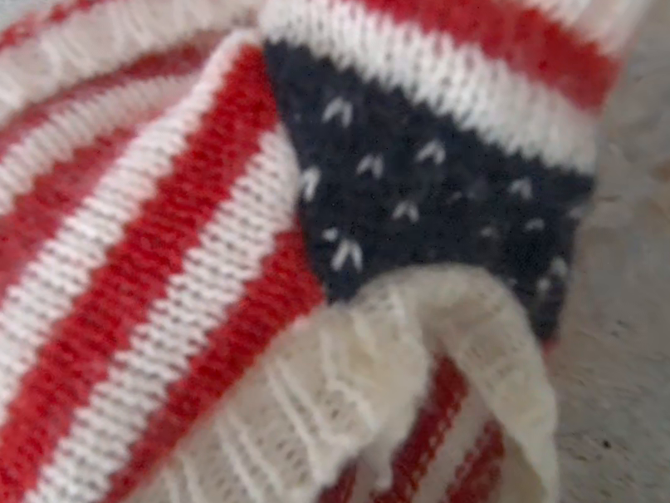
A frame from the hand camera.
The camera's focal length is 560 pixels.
the point at (642, 198) depth = 0.12 meters
measured depth of the point at (109, 488) = 0.06 meters
the point at (528, 65) z-depth = 0.08 meters
the point at (260, 436) observed depth = 0.07 meters
depth reading for the point at (166, 247) = 0.06 meters
the point at (193, 396) z-depth = 0.06 meters
depth of the point at (387, 329) = 0.07 meters
